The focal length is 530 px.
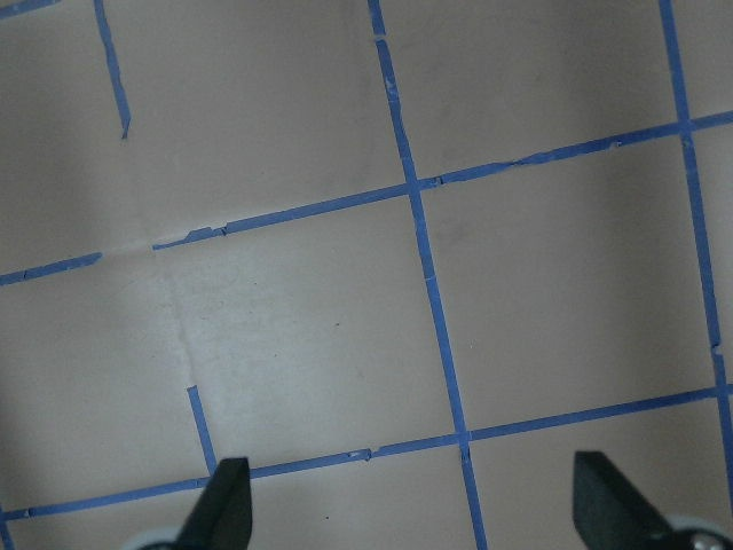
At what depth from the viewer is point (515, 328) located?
487mm

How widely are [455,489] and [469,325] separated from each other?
0.16 m

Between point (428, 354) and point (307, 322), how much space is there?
117 millimetres

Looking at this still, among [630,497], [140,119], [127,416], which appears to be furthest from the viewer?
[127,416]

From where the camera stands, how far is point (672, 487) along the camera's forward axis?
1.630 feet

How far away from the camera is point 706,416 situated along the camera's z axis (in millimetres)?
486

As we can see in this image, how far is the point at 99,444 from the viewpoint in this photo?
1.748ft

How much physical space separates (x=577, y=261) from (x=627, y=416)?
0.15 meters

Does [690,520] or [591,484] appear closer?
[591,484]

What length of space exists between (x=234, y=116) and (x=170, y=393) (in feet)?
0.89

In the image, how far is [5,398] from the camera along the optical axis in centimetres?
53.4

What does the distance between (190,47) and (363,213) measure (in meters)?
0.21

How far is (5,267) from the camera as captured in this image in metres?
0.52

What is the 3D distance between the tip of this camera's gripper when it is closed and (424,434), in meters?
0.36

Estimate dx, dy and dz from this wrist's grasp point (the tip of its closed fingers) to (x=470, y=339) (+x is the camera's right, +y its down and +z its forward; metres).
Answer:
(0.082, 0.000, 0.332)

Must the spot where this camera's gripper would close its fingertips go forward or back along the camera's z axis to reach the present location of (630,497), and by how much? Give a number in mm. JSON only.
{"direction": "back", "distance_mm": 42}

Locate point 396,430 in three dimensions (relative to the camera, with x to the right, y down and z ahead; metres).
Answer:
(0.028, 0.146, 0.508)

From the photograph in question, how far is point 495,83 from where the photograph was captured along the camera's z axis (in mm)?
459

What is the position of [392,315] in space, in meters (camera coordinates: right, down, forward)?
(0.023, 0.036, 0.494)

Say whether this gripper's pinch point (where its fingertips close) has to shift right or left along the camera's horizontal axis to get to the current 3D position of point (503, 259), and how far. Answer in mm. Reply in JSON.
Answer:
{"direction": "right", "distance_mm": 110}

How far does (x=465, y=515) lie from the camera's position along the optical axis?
515 millimetres

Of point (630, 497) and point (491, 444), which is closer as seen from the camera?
point (630, 497)

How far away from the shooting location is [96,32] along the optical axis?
476 millimetres

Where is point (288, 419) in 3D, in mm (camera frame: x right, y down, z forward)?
(-77, 138, 514)

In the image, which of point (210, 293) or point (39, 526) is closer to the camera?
point (210, 293)

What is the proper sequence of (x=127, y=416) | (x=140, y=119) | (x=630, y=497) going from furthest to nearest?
(x=127, y=416) → (x=140, y=119) → (x=630, y=497)

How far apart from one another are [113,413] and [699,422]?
55.8 cm
